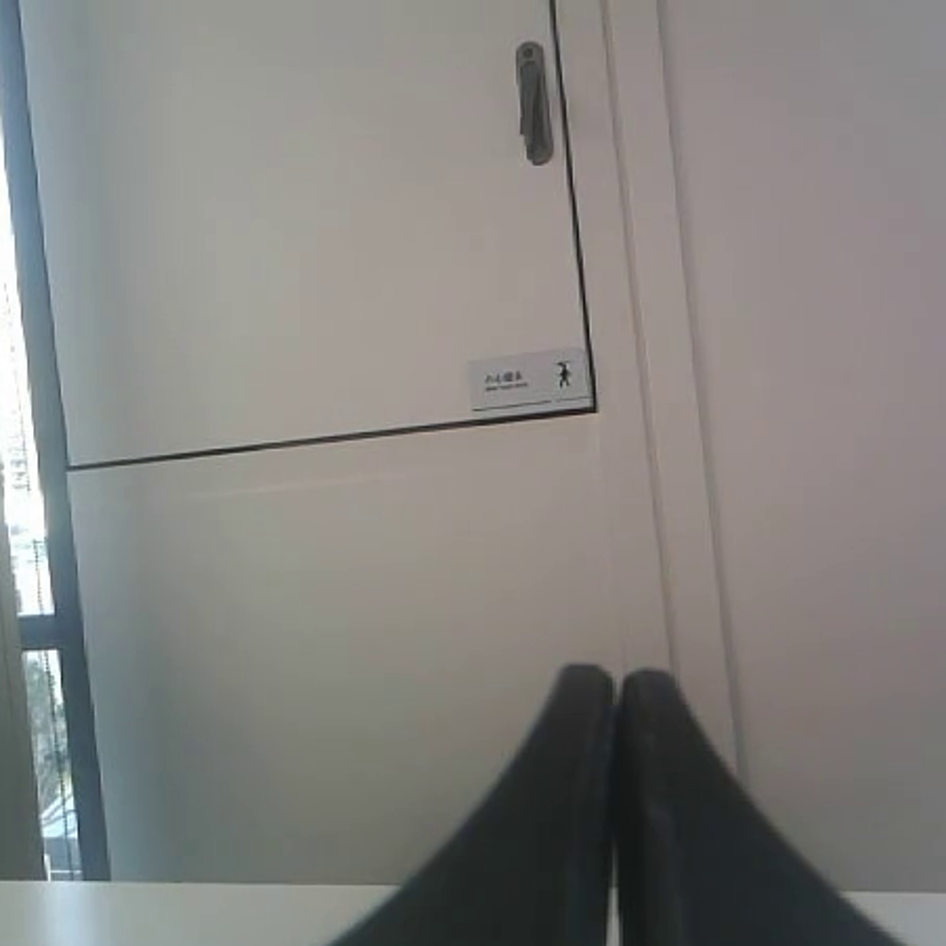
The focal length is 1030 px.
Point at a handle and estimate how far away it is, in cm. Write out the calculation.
Position in the image: (531, 101)
Endpoints: (527, 42), (540, 165)
Size in pixels = √((540 - 527)² + (165 - 42)²) = 124 px
True size ≈ 12.7 cm
Depth = focal length · true size / size in pixels = 1030 · 12.7 / 124 = 105.5 cm
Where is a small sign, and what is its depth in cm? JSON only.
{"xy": [529, 378], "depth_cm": 113.1}
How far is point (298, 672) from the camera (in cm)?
124.2
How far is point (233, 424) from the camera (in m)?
1.245
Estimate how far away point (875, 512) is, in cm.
101.1
